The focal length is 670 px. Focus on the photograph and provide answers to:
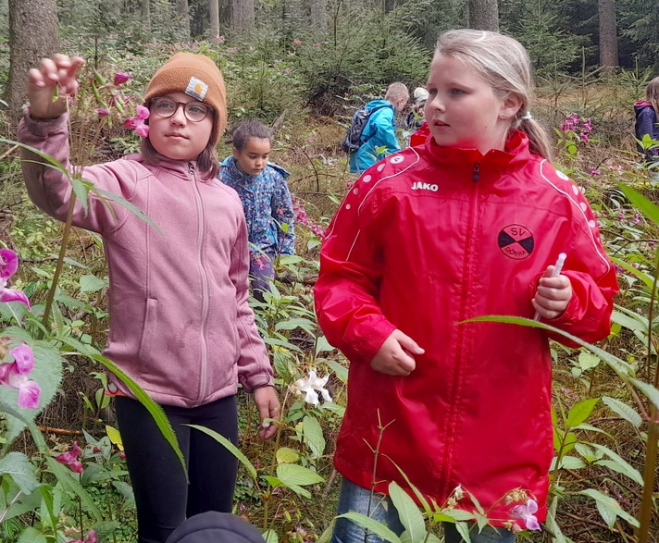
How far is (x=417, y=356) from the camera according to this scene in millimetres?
1659

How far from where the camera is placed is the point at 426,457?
162 cm

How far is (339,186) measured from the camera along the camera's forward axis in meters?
7.37

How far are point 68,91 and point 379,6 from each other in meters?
15.1

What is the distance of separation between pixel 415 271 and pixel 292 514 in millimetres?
1232

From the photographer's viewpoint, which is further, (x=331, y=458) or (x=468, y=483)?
(x=331, y=458)

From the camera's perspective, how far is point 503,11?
19.7 meters

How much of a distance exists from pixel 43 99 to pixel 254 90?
31.2ft

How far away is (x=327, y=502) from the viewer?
2.61 m

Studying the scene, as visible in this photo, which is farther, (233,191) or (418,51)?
(418,51)

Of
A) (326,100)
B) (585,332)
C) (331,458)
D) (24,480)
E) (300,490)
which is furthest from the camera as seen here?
(326,100)

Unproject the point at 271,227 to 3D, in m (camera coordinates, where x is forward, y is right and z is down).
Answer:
(4.24, -0.37, -0.28)

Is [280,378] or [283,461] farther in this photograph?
[280,378]

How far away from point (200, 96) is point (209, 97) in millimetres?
41

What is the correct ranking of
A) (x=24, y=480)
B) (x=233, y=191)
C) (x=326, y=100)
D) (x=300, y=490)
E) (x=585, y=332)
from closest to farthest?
1. (x=24, y=480)
2. (x=300, y=490)
3. (x=585, y=332)
4. (x=233, y=191)
5. (x=326, y=100)

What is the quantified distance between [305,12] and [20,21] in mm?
11830

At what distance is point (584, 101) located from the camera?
1169 cm

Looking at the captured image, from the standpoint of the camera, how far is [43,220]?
480cm

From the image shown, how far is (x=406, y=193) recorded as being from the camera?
1697mm

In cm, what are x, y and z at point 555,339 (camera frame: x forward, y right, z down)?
(171, 58, 17)

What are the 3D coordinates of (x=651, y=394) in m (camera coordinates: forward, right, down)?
(0.71, 0.34, 0.13)

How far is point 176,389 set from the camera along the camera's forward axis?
1824 millimetres

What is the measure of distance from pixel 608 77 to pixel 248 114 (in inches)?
355
